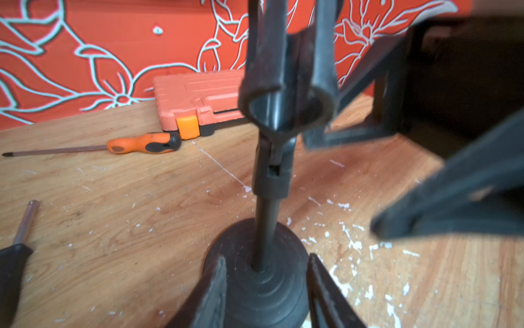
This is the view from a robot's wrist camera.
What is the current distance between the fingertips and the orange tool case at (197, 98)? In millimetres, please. 336 millimetres, roughly.
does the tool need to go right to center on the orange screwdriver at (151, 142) no
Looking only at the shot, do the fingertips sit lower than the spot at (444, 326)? No.
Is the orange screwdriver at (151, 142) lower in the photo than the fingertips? No.
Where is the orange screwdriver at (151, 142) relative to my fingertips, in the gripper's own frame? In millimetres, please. The gripper should go 184 millimetres to the left, 25 millimetres down and 215 millimetres forward.
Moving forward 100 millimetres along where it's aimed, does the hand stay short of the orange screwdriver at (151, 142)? yes
